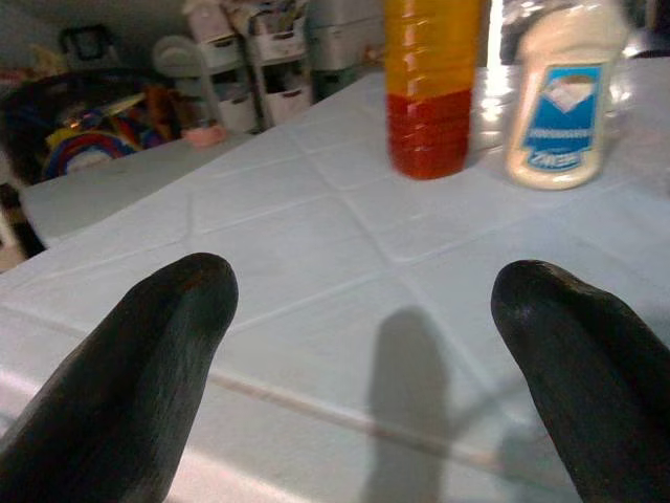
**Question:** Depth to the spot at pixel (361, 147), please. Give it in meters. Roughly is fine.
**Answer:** Approx. 0.40 m

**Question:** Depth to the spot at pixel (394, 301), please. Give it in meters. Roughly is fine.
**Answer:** Approx. 0.20 m

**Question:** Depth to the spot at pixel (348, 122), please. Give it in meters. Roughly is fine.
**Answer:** Approx. 0.48 m

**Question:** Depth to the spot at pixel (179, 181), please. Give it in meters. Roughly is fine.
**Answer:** Approx. 0.38 m

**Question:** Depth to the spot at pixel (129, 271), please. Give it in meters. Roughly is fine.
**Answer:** Approx. 0.25 m

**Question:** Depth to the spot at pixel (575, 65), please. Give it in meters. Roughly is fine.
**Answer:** Approx. 0.24 m

